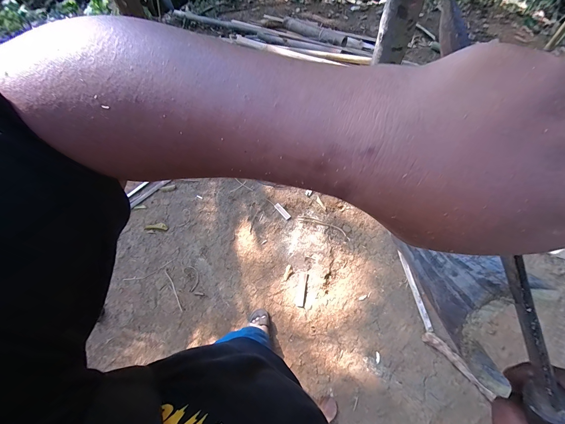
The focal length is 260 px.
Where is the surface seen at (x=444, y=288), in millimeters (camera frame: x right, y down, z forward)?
(147, 69, 232)

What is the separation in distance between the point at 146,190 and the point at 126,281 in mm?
594

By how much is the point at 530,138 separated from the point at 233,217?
1553 millimetres

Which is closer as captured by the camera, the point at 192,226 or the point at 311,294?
the point at 311,294

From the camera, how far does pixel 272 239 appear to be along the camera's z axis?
151.4cm

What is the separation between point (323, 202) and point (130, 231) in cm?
118.2

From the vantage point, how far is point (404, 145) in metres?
0.10

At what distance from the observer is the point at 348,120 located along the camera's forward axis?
0.10 meters

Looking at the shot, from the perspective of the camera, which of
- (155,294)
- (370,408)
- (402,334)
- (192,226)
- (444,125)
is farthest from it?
(192,226)

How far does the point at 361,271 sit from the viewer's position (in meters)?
1.39

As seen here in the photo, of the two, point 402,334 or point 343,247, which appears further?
point 343,247

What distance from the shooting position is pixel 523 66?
0.336 ft

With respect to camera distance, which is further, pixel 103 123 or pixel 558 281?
pixel 558 281

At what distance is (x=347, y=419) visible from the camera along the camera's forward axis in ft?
3.62

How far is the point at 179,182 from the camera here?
5.558ft

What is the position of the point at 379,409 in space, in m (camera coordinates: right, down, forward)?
(0.420, 0.856, 1.114)

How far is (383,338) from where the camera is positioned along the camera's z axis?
1.24 metres

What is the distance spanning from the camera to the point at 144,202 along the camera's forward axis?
5.462 feet

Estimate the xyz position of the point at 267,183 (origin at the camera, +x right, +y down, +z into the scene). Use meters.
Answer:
(-0.098, -0.185, 1.682)

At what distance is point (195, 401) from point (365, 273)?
131.7 cm

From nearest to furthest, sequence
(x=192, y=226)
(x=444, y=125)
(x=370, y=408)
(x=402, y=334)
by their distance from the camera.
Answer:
(x=444, y=125), (x=370, y=408), (x=402, y=334), (x=192, y=226)

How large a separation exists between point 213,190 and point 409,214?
65.21 inches

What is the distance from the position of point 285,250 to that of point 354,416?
2.658ft
